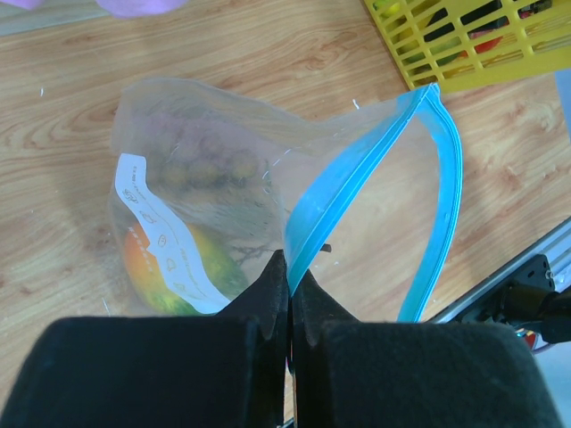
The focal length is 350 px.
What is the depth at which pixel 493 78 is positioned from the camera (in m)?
0.33

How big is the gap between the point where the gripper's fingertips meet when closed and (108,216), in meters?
0.24

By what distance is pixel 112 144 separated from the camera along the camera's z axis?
1.051 ft

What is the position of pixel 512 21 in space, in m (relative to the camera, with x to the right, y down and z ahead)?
(0.180, -0.159, 0.280)

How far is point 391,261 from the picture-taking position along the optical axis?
1.456 ft

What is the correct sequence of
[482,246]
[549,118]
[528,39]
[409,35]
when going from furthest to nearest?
[549,118], [482,246], [409,35], [528,39]

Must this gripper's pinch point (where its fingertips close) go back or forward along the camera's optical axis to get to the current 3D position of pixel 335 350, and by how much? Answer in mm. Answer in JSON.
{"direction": "back", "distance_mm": 116}

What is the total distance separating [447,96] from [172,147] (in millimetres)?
368

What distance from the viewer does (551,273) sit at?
1.850 feet

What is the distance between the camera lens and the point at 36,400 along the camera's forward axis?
0.03 meters

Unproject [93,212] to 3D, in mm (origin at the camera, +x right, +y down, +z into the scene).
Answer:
(-181, -4, 316)

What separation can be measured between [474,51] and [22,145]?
1.364ft

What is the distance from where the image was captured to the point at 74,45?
30.6 centimetres

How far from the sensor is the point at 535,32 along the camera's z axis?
27.6cm

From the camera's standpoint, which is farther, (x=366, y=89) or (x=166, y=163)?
(x=366, y=89)

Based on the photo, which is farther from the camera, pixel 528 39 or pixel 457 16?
pixel 457 16

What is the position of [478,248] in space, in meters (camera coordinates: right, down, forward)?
(0.272, 0.045, 0.502)

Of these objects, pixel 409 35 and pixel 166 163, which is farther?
pixel 409 35

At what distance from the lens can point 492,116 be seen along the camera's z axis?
1.660 ft

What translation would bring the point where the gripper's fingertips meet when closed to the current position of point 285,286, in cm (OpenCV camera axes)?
(-0.1, 0.2, -4.5)

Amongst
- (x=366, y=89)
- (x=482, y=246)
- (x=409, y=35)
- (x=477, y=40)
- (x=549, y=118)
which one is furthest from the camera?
(x=549, y=118)

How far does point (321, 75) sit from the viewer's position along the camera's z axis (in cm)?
39.9

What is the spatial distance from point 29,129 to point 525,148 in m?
0.64

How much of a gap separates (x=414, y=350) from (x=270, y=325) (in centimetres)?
4.7

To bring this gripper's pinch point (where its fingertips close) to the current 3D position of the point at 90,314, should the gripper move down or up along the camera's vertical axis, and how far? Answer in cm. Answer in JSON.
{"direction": "down", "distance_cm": 7.1}

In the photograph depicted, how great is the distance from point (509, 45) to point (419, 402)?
0.36 m

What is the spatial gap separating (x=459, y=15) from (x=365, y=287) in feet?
0.99
